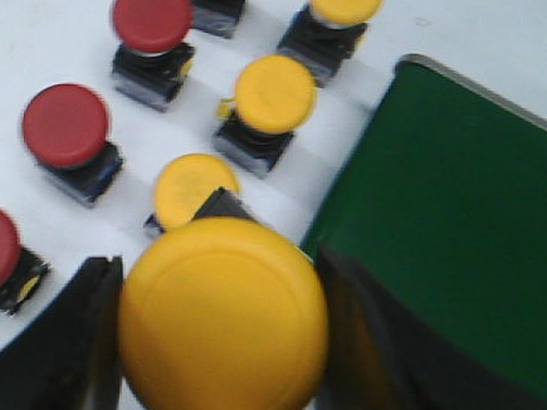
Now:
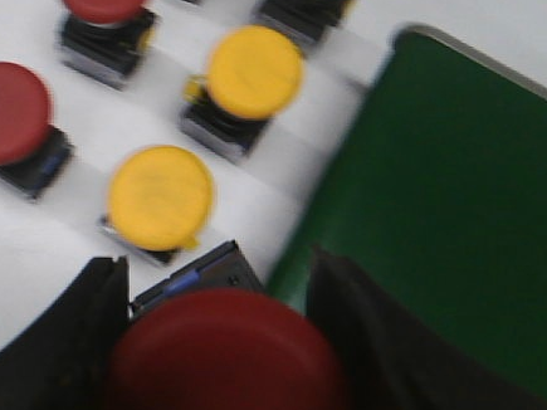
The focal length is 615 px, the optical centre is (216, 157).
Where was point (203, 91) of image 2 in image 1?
[231, 111]
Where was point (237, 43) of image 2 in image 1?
[260, 70]
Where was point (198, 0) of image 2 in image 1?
[229, 35]
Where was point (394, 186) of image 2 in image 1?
[393, 190]
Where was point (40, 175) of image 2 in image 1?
[98, 182]
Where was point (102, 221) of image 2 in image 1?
[146, 223]
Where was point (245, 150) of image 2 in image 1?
[270, 166]
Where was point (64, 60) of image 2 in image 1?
[117, 87]
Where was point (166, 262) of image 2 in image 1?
hidden
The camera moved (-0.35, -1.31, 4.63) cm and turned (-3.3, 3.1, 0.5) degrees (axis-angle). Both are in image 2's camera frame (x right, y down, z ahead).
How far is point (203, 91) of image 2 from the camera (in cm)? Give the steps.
In image 1: (231, 111)
Lens distortion: small
Corrected for the turn = (231, 111) rotated by (3.3, -3.1, -0.5) degrees = (197, 75)
Parallax in y = 75 − 91 = -16 px
Pixels from centre = 75 − 157 = -82 px
Depth = (focal length × move down − pixels from centre × move ahead) / parallax = (615 × (-1.31) − (-82) × 4.63) / (-16) = (-805.65 − (-379.66)) / (-16) = -425.99 / (-16) = 26.6 cm
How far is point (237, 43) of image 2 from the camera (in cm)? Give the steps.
In image 1: (260, 70)
Lens distortion: small
Corrected for the turn = (260, 70) rotated by (3.3, -3.1, -0.5) degrees = (226, 34)
Parallax in x = 226 − 237 = -11 px
Pixels from centre = 226 − 216 = 10 px
Depth = (focal length × move right − pixels from centre × move ahead) / parallax = (615 × (-0.35) − 10 × 4.63) / (-11) = (-215.25 − 46.3) / (-11) = -261.55 / (-11) = 23.8 cm
